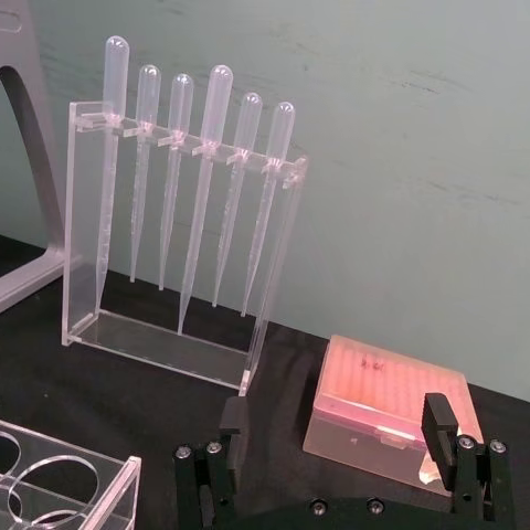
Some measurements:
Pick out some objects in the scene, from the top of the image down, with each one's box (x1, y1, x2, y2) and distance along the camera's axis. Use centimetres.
1. clear plastic transfer pipette: [95, 36, 129, 314], 27.4 cm
2. clear acrylic pipette stand: [62, 38, 308, 395], 35.8 cm
3. clear plastic transfer pipette: [178, 65, 233, 333], 27.4 cm
4. clear plastic transfer pipette: [130, 65, 161, 283], 28.4 cm
5. clear plastic transfer pipette: [159, 73, 193, 290], 28.0 cm
6. clear plastic transfer pipette: [212, 93, 262, 307], 28.5 cm
7. clear plastic transfer pipette: [242, 102, 295, 316], 28.4 cm
8. pink pipette tip box: [304, 336, 483, 494], 29.0 cm

